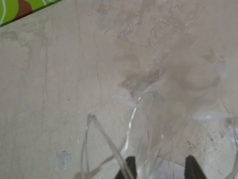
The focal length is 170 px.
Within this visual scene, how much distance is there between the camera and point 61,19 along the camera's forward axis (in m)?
0.242

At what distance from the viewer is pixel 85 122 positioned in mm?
216

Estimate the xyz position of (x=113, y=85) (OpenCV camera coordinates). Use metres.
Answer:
(-0.005, -0.006, 0.212)

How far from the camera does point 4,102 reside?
0.810 feet

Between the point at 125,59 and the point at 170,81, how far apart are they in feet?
0.199

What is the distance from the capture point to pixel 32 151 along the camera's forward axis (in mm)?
229

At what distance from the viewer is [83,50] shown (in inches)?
8.98

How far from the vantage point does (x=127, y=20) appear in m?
0.217

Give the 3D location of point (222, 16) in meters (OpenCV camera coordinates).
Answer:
(0.128, -0.084, 0.184)

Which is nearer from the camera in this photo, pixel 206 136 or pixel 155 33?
pixel 206 136

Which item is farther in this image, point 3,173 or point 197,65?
point 3,173

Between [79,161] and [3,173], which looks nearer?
[79,161]

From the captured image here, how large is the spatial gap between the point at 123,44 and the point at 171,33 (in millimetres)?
63

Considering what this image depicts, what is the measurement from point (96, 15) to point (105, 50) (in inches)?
1.92

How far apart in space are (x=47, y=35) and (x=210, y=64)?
0.690 ft

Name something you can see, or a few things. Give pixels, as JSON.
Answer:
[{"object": "string lights", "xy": [135, 112]}]

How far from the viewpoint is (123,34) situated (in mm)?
217

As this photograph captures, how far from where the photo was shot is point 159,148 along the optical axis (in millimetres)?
190
